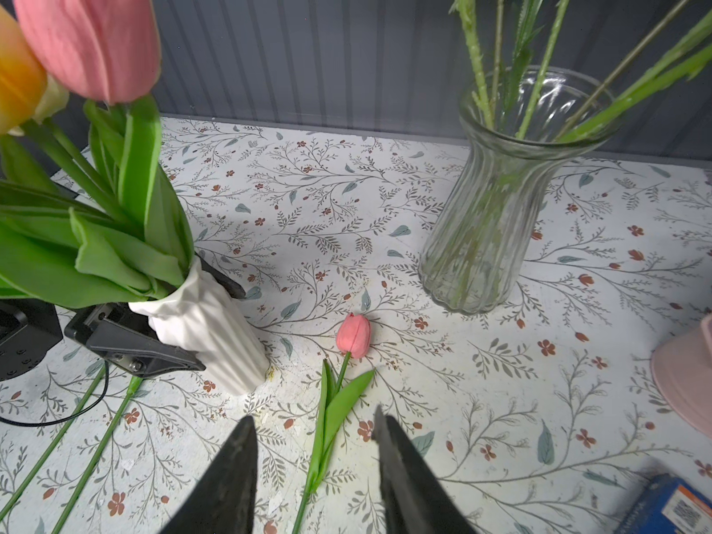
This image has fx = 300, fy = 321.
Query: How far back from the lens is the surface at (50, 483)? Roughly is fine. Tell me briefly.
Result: About 27 centimeters.
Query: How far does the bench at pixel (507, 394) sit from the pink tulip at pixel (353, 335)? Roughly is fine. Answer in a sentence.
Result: That's roughly 16 centimeters.
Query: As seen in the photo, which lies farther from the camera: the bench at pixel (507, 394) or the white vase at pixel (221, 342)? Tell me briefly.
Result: The bench.
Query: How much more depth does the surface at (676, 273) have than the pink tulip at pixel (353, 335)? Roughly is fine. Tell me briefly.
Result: Roughly 7 centimeters.
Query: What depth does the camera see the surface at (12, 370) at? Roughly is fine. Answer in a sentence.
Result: It's about 22 centimeters away.
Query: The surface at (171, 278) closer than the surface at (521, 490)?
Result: Yes
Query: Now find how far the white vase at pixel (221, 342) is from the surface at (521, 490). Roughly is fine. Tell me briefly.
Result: Around 28 centimeters.
